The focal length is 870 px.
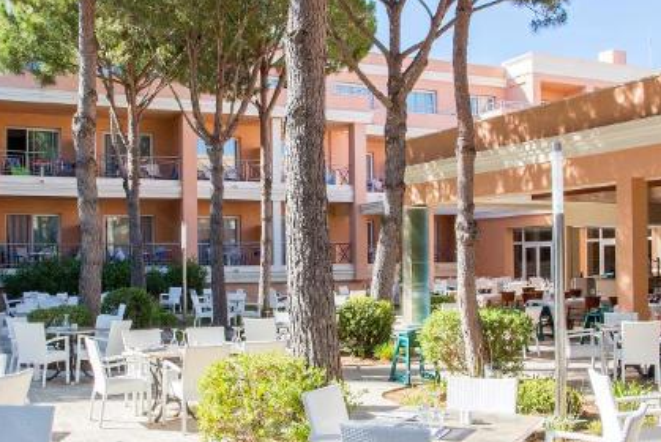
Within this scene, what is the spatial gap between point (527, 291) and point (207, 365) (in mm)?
10909

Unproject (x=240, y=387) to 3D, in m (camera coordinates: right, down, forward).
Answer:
(-0.68, 1.24, 6.43)

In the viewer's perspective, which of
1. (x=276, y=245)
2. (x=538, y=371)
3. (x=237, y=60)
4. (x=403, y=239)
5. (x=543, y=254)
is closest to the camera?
(x=538, y=371)

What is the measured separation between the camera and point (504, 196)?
1513 cm

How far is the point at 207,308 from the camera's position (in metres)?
18.3

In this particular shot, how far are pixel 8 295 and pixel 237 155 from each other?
7.46 m

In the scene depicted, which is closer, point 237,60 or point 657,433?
point 657,433

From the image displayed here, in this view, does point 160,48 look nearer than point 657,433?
No

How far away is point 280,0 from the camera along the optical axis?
14.4m

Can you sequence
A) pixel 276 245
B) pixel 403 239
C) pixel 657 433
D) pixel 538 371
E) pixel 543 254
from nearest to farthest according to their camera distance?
pixel 657 433
pixel 538 371
pixel 403 239
pixel 276 245
pixel 543 254

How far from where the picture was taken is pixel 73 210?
24105 mm

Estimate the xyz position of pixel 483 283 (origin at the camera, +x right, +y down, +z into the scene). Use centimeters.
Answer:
(345, 144, 2010)

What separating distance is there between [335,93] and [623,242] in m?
14.8

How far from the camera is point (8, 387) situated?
5.56 metres

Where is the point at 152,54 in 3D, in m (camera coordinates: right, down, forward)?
(-3.70, -3.43, 17.94)

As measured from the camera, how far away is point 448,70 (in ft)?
104

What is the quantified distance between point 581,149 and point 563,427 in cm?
732

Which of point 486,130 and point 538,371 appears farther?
point 486,130

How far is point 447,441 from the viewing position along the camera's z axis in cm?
435

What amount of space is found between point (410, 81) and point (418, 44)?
49 centimetres

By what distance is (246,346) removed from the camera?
872 cm

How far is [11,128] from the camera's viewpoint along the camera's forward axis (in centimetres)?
2417

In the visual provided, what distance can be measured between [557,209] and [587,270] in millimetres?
23676
